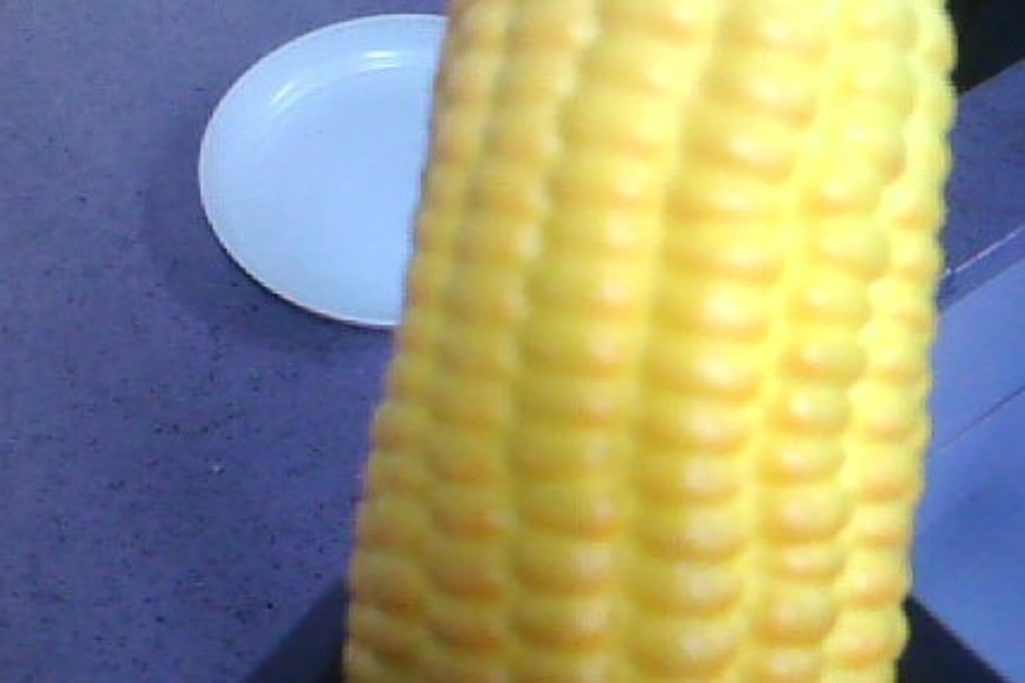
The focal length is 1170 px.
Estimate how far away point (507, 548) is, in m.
0.09
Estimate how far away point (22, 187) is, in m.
0.58
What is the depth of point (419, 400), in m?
0.09
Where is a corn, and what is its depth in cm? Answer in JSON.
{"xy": [631, 579], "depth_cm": 8.9}
